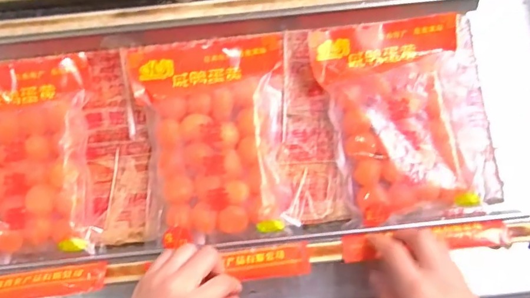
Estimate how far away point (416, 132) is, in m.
0.42
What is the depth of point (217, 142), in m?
0.42
